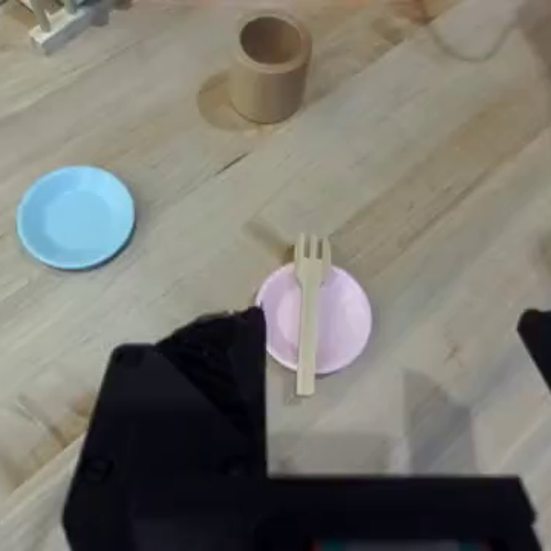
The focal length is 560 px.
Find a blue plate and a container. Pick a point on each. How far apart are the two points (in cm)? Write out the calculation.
Blue plate: at (77, 218), depth ≈ 39.3 cm
Container: at (273, 68), depth ≈ 38.6 cm
Offset across the image ≈ 17.2 cm
Depth offset = 39.3 - 38.6 = 0.7 cm
Total distance = √(offset across the image² + depth offset²) = √(17.2² + 0.7²) = 17.2 cm
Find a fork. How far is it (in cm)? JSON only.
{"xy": [308, 312], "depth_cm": 37.4}
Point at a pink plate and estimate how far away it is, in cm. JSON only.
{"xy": [337, 320], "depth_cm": 37.8}
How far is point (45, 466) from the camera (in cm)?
33.8
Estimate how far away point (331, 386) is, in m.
0.368
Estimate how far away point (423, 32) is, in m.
0.482
